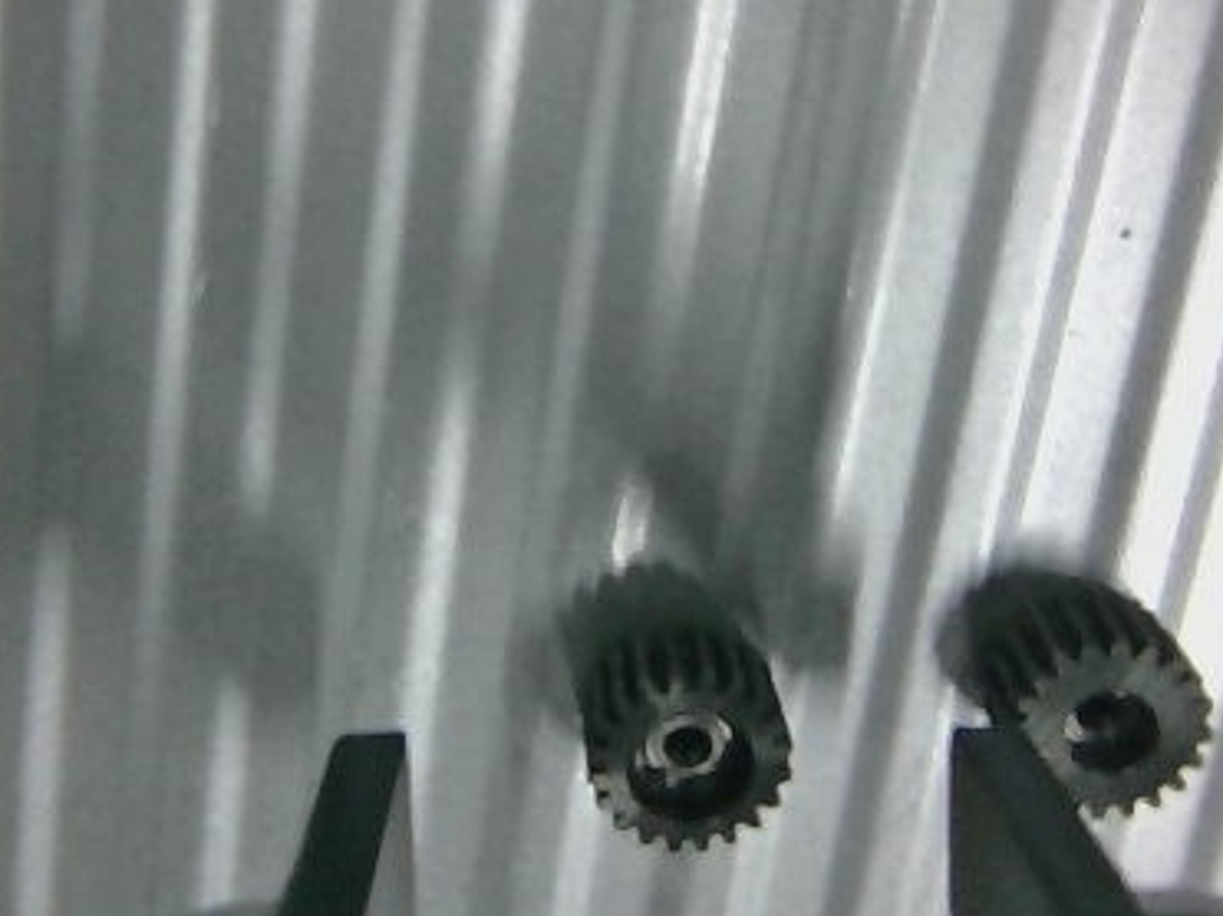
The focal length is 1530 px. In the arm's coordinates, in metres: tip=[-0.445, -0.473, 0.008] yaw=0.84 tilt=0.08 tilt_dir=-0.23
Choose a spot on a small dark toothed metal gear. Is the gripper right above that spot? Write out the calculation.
Small dark toothed metal gear: pixel (680, 749)
Spot straight below the gripper: (676, 811)
Gap right in the picture ≈ 0.000 m
Gap up in the picture ≈ 0.004 m
Picture right, in the arm's axes = (cos(yaw), sin(yaw)) = (cos(0.84), sin(0.84)) = (0.667, 0.745)
Picture up, in the arm's axes = (-sin(yaw), cos(yaw)) = (-0.745, 0.667)
Move = gap right * picture right + gap up * picture up = 0.000 * (0.667, 0.745) + 0.004 * (-0.745, 0.667) = (-0.003, 0.003) m
Target = tip + move = (-0.445, -0.473) + (-0.003, 0.003) = (-0.448, -0.470) m
Length of the move = sqrt((-0.003)^2 + 0.003^2) = 0.004 m
Lined up (within 0.02 m)? 0.004 < 0.02, so yes
